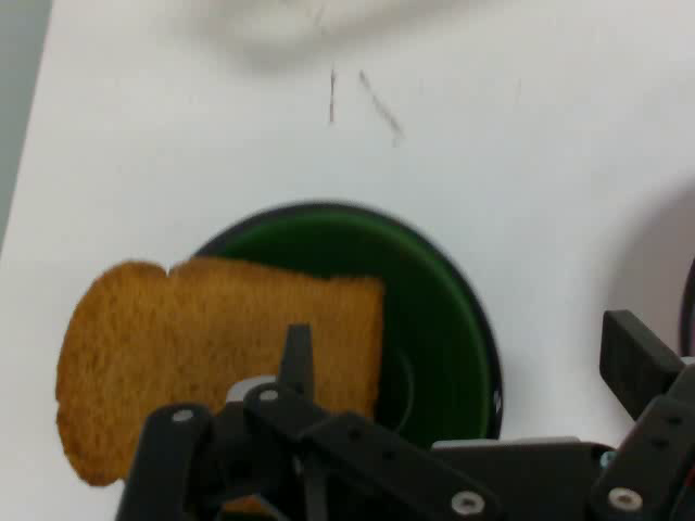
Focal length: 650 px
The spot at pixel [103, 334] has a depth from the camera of 23.8 centimeters.
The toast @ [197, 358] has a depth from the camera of 23.7 centimeters.
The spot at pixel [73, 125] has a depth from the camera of 33.3 centimeters.
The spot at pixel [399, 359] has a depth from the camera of 26.8 centimeters.
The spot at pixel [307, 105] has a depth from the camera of 31.4 centimeters.
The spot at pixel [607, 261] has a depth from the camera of 27.9 centimeters.
